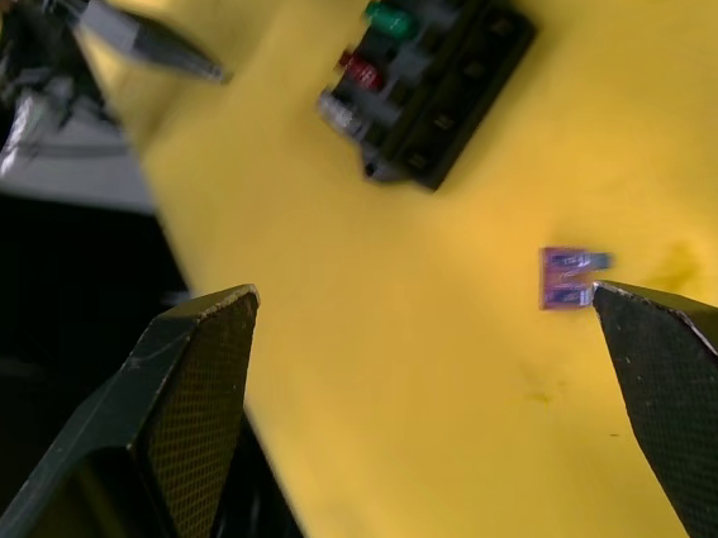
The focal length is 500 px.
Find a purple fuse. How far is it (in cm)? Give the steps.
Position in the image: (566, 279)
Edge pixels: (576, 248), (576, 308)
Span in pixels = 308 - 248 = 60 px
True span ≈ 1.7 cm
Distance = focal length · true span / span in pixels = 500 · 1.7 / 60 = 14.2 cm
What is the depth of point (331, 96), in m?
0.170
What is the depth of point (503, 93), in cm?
16.8
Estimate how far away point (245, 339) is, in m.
0.095
